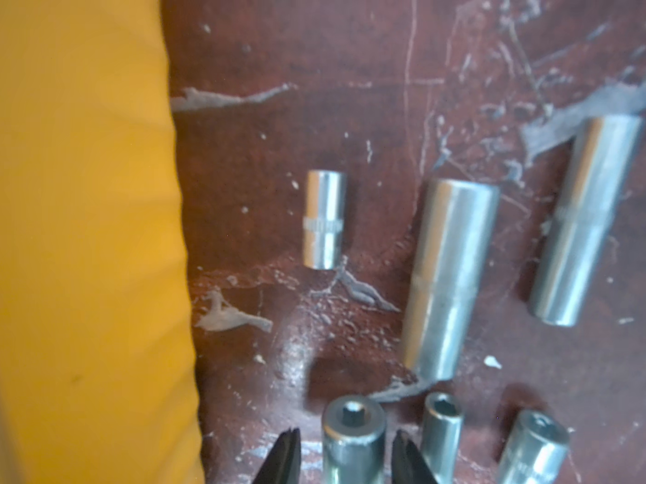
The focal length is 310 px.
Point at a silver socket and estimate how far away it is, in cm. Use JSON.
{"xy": [354, 419], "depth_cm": 9.6}
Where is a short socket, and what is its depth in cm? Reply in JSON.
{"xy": [326, 184], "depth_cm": 7.9}
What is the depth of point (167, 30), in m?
0.082
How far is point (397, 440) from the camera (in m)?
0.088
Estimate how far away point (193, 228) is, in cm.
9.6
